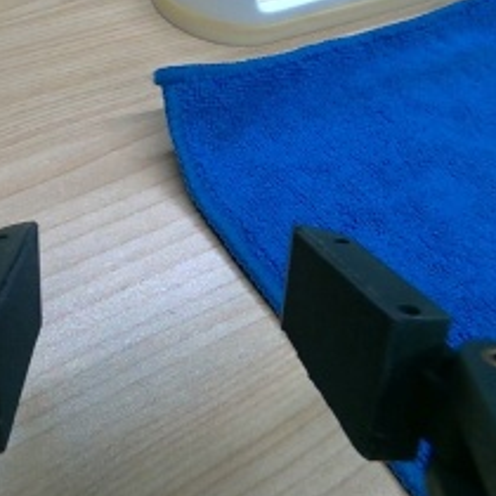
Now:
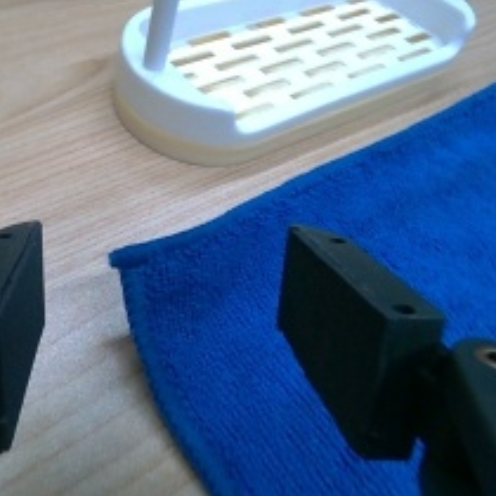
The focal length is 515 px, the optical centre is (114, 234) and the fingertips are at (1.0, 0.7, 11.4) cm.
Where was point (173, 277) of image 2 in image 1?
[204, 96]
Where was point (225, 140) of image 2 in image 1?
[247, 18]
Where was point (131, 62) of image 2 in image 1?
out of view
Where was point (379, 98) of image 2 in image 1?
out of view
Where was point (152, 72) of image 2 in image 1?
out of view
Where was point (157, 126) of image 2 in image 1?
[188, 7]
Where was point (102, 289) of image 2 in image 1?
[146, 122]
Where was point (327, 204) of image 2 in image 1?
[333, 71]
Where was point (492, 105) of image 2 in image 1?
[486, 7]
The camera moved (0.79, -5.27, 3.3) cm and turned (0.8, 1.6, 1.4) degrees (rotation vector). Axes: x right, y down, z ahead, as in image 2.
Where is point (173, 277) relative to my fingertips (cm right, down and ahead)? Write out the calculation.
In image 1: (204, 96)
Lens distortion: small
Without the rotation = (204, 96) rotated by (-0.8, -1.6, -1.4) degrees = (186, 102)
Shift in y = 102 - 277 = -175 px
Pixels from centre = 102 - 234 = -132 px
Depth = (focal length * move down - pixels from centre * move ahead) / shift = (515 * (-5.27) - (-132) * 3.3) / (-175) = (-2714.05 - (-435.6)) / (-175) = -2278.45 / (-175) = 13.0 cm
Right of the camera = (x - centre x) * depth / focal length = (173 - 114) * 13.0 / 515 = 1.5 cm
Down from the camera = (y - centre y) * depth / focal length = (277 - 234) * 13.0 / 515 = 1.1 cm
From the fingertips = (right, down, depth) - fingertips = (1.5, 1.1, 13.0) - (1.0, 0.7, 11.4) = (0.5, 0.4, 1.6) cm
Between the fingers? maybe
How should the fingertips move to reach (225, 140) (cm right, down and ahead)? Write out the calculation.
In image 1: (247, 18)
Lens distortion: small
Without the rotation = (247, 18) rotated by (-0.8, -1.6, -1.4) degrees = (226, 25)
Shift in y = 25 - 140 = -115 px
Pixels from centre = 25 - 234 = -209 px
Depth = (focal length * move down - pixels from centre * move ahead) / shift = (515 * (-5.27) - (-209) * 3.3) / (-115) = (-2714.05 - (-689.7)) / (-115) = -2024.35 / (-115) = 17.6 cm
Right of the camera = (x - centre x) * depth / focal length = (225 - 114) * 17.6 / 515 = 3.8 cm
Down from the camera = (y - centre y) * depth / focal length = (140 - 234) * 17.6 / 515 = -3.2 cm
From the fingertips = (right, down, depth) - fingertips = (3.8, -3.2, 17.6) - (1.0, 0.7, 11.4) = (2.8, -3.9, 6.2) cm
Between the fingers? no
